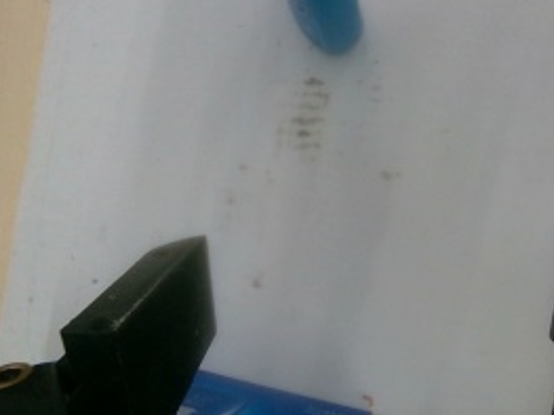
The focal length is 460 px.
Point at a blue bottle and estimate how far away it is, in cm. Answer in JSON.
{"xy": [329, 20], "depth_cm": 33.8}
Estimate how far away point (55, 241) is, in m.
0.428
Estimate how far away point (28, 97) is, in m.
0.453
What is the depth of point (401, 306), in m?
0.381
